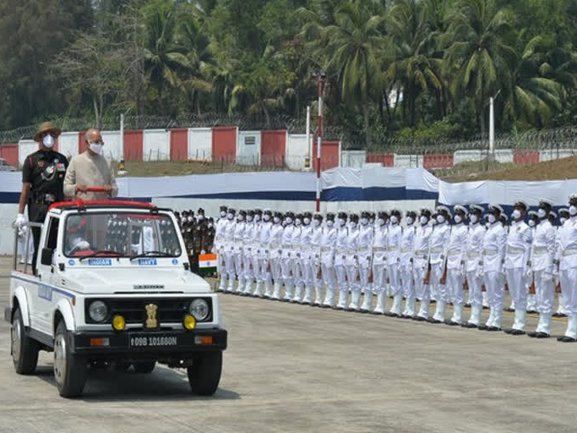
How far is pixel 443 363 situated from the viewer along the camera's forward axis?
15.1 m

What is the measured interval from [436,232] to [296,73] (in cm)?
5689

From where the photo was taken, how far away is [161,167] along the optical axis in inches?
2676

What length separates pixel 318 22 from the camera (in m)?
77.2

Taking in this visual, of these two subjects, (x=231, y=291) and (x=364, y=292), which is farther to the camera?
(x=231, y=291)

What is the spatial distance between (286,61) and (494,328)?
2351 inches

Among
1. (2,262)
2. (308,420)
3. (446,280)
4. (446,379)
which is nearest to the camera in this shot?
(308,420)

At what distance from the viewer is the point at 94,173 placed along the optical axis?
45.2 feet

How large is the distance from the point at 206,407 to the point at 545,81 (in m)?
60.0

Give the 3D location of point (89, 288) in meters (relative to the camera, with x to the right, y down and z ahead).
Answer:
(-1.94, 0.70, 11.54)

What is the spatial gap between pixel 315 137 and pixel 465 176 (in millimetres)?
20185

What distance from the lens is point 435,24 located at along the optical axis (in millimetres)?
74527

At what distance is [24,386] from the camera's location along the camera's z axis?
12.8m

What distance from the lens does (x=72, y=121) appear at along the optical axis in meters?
79.5

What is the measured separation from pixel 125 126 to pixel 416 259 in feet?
176

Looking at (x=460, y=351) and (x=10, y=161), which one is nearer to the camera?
(x=460, y=351)

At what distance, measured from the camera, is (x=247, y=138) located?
68.1 meters

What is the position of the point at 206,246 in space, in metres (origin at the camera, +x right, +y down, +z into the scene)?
(-2.45, 0.90, 35.54)

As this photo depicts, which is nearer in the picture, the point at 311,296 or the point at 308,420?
the point at 308,420

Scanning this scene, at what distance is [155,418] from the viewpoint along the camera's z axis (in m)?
10.8

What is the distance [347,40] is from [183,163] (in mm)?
12295

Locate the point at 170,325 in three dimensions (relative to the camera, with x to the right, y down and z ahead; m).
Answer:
(-1.17, 1.08, 11.76)

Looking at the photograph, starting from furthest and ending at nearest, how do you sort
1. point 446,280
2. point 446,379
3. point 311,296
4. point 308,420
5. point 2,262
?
point 2,262
point 311,296
point 446,280
point 446,379
point 308,420
